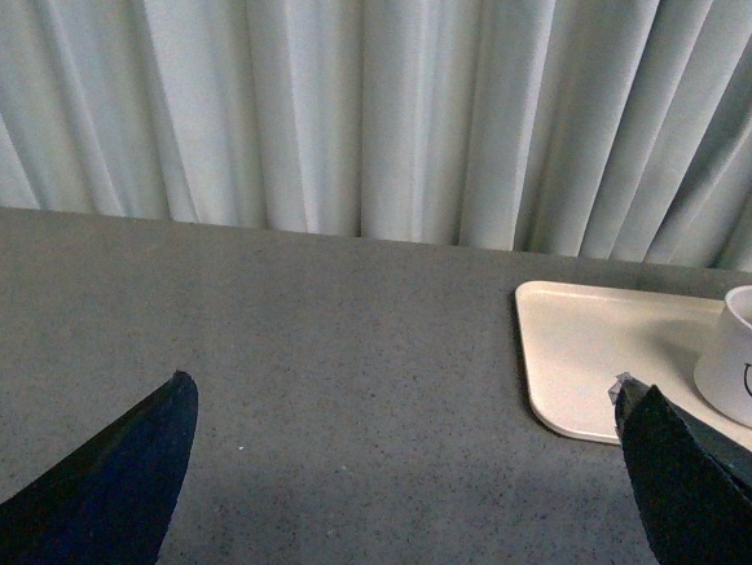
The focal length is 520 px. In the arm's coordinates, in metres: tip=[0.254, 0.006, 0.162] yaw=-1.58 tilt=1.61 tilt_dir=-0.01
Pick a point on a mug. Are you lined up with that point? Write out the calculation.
Mug: pixel (734, 363)
Going straight down, the gripper lands: below the picture
Offset right in the picture: about 0.292 m
Offset up in the picture: about 0.244 m
Picture right, in the arm's axes = (cos(yaw), sin(yaw)) = (cos(-1.58), sin(-1.58)) = (-0.009, -1.000)
Picture up, in the arm's axes = (-sin(yaw), cos(yaw)) = (1.000, -0.009)
Move = offset right * picture right + offset up * picture up = 0.292 * (-0.009, -1.000) + 0.244 * (1.000, -0.009) = (0.241, -0.294) m
Target = tip + move = (0.254, 0.006) + (0.241, -0.294) = (0.495, -0.288) m
Length of the move = sqrt(0.241^2 + (-0.294)^2) = 0.380 m
Lined up (within 0.02 m)? 0.380 >= 0.02, so no
